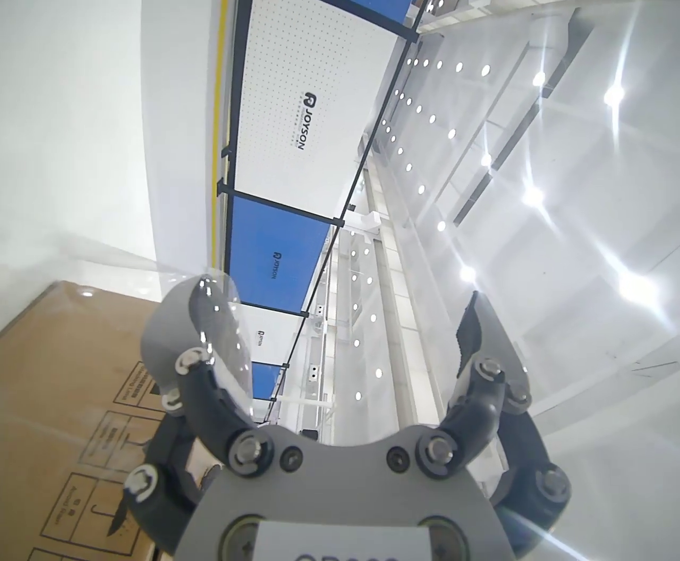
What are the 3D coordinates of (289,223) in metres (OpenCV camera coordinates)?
(-0.568, -0.563, 2.498)

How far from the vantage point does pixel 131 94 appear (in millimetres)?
231

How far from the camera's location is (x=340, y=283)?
1048.1 centimetres

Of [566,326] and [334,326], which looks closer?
[566,326]

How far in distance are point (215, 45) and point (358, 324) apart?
911.8 centimetres

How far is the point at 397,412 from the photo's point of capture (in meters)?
8.338

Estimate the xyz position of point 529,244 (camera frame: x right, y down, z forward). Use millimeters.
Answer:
(4722, -922, 6439)

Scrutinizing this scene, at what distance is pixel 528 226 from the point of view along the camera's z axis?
256.08 inches

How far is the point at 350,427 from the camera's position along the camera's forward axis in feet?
27.275

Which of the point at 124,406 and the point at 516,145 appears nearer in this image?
the point at 124,406

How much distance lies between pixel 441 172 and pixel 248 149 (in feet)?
30.799

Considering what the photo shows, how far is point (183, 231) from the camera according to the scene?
5.956ft

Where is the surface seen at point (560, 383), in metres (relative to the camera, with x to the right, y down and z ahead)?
(4.777, 2.335, 5.439)

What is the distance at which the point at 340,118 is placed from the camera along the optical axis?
1895 mm

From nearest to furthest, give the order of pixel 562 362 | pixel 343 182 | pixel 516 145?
pixel 343 182
pixel 562 362
pixel 516 145

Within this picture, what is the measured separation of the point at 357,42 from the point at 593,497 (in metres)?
7.892

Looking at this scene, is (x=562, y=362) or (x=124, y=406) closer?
(x=124, y=406)

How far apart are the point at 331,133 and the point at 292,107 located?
0.334 meters

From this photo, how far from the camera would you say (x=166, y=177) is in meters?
1.419

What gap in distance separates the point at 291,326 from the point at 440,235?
781.9 cm

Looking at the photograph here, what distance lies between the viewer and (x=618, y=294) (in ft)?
15.125

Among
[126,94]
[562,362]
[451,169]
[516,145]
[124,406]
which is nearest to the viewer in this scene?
[124,406]

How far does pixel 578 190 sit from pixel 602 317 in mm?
2859
